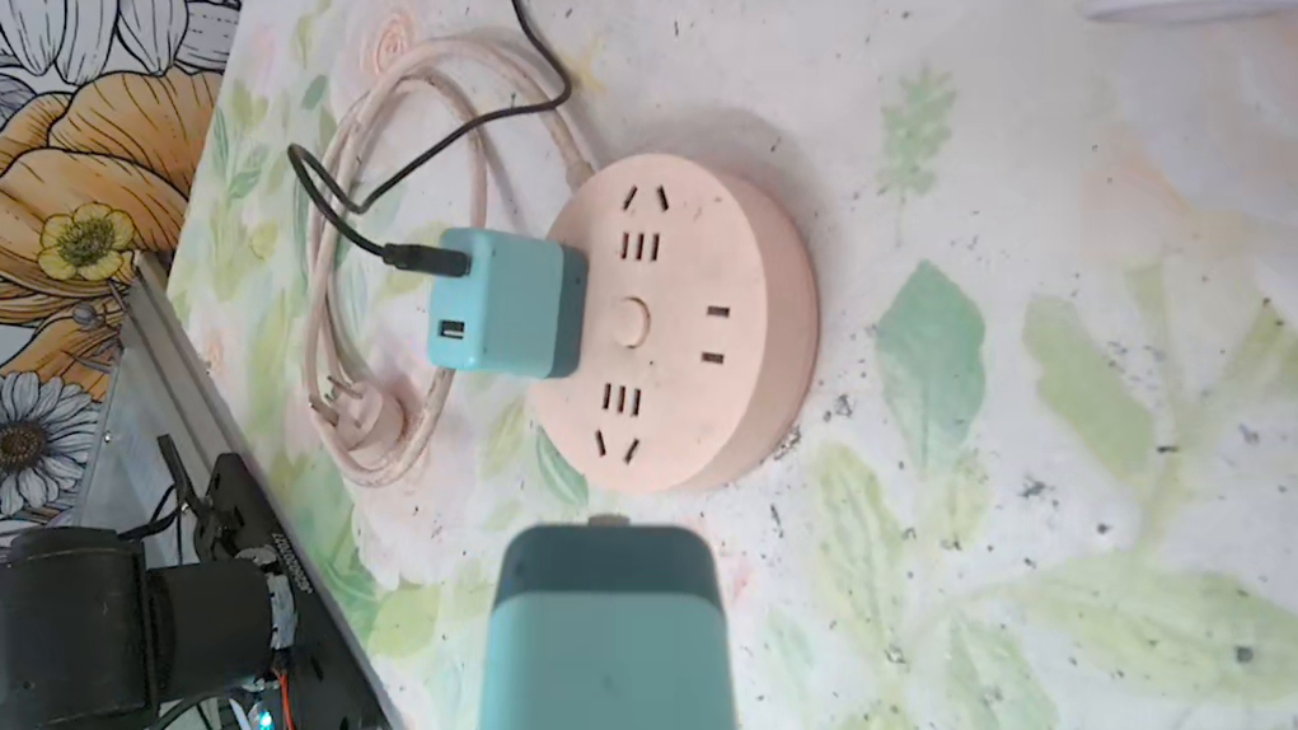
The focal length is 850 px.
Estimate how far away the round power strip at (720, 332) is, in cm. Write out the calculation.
Real size ~ 7.5 cm
Opposite edges: (583, 317), (816, 343)
Size in pixels = sqrt((816 - 583)**2 + (343 - 317)**2) = 234 px
Depth = focal length * real size / size in pixels = 850 * 7.5 / 234 = 27.2 cm
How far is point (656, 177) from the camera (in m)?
0.27
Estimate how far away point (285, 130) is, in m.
0.49
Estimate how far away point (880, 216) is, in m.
0.25
